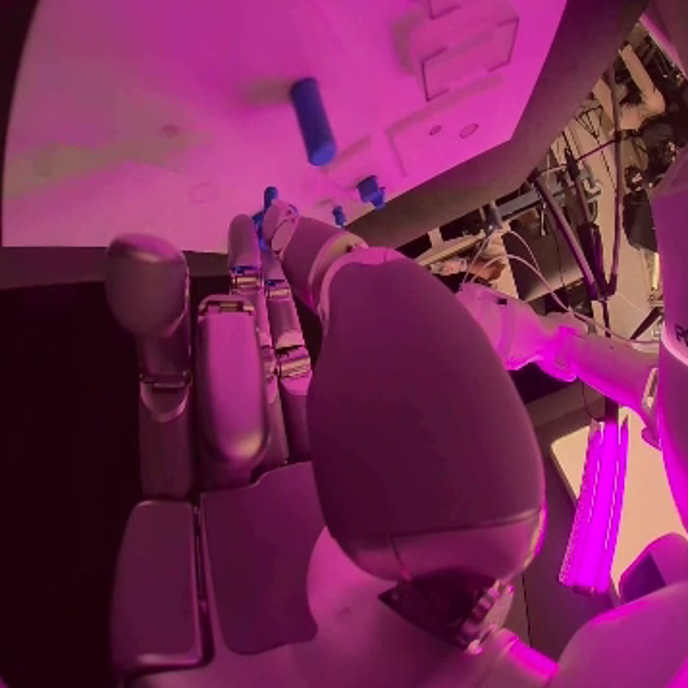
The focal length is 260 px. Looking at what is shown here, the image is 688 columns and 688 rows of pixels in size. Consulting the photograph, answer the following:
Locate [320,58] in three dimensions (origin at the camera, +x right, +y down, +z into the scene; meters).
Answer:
(-0.011, -0.122, 0.104)

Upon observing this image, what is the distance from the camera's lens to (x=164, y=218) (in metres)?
0.173

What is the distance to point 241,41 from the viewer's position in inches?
3.06

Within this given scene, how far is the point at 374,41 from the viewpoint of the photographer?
0.104m

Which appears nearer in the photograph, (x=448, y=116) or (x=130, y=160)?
(x=130, y=160)

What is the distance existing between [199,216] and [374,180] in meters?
0.176

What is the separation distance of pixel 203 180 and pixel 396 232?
475 mm

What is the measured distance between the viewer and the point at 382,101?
0.154 m

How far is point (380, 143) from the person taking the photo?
20.4 cm

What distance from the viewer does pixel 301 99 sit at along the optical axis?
0.107 meters

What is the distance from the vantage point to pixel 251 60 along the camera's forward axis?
0.293ft

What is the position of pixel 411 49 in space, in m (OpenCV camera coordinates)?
(0.042, -0.136, 0.109)

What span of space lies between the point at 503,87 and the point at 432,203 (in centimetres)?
29.5

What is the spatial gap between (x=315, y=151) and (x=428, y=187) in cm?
32.6

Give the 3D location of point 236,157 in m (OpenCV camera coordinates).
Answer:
(-0.076, -0.104, 0.152)

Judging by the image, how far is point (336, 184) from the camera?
0.811ft

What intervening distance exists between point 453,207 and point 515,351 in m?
0.307

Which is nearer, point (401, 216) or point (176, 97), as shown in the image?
point (176, 97)

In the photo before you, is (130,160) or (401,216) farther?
(401,216)

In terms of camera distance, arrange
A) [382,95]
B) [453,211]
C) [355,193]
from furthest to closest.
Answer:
[453,211] → [355,193] → [382,95]

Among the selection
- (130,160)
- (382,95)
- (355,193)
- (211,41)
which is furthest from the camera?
(355,193)

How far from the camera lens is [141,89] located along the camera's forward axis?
0.232 ft

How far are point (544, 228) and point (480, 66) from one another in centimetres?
161.0
